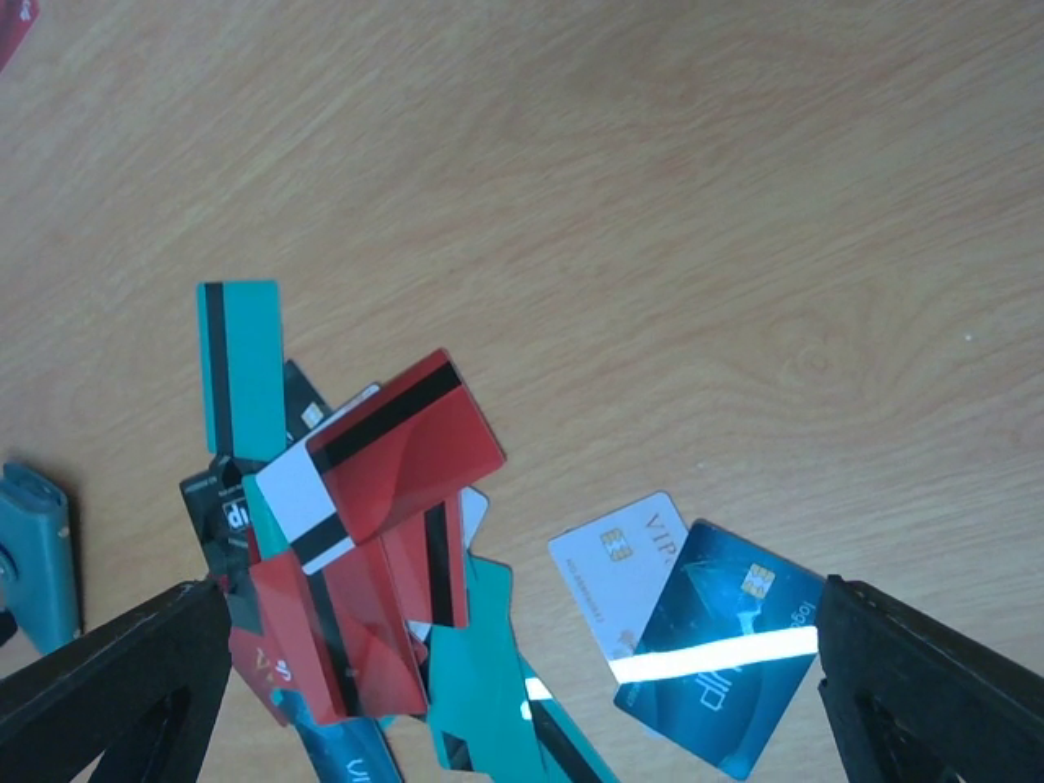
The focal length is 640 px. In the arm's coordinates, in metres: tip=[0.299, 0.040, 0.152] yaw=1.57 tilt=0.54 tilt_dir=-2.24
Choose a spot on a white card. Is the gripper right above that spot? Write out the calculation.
White card: at (614, 561)
Spot straight below the gripper: (697, 439)
Offset right in the picture: about -0.029 m
Offset up in the picture: about -0.050 m
Picture right, in the arm's axes = (cos(yaw), sin(yaw)) = (cos(1.57), sin(1.57)) = (0.001, 1.000)
Picture up, in the arm's axes = (-sin(yaw), cos(yaw)) = (-1.000, 0.001)
Move = offset right * picture right + offset up * picture up = -0.029 * (0.001, 1.000) + (-0.050) * (-1.000, 0.001) = (0.050, -0.029) m
New position = tip + move = (0.299, 0.040) + (0.050, -0.029) = (0.349, 0.011) m
Distance to move = sqrt(0.050^2 + (-0.029)^2) = 0.058 m
Lined up (within 0.02 m)? 0.058 >= 0.02, so no
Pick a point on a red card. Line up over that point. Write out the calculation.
Red card: at (418, 441)
Spot straight below the gripper: (697, 439)
Offset right in the picture: about -0.112 m
Offset up in the picture: about -0.011 m
Picture right, in the arm's axes = (cos(yaw), sin(yaw)) = (cos(1.57), sin(1.57)) = (0.001, 1.000)
Picture up, in the arm's axes = (-sin(yaw), cos(yaw)) = (-1.000, 0.001)
Move = offset right * picture right + offset up * picture up = -0.112 * (0.001, 1.000) + (-0.011) * (-1.000, 0.001) = (0.011, -0.112) m
New position = tip + move = (0.299, 0.040) + (0.011, -0.112) = (0.310, -0.072) m
Distance to move = sqrt(0.011^2 + (-0.112)^2) = 0.113 m
Lined up before moving (within 0.02 m)? 0.113 >= 0.02, so no
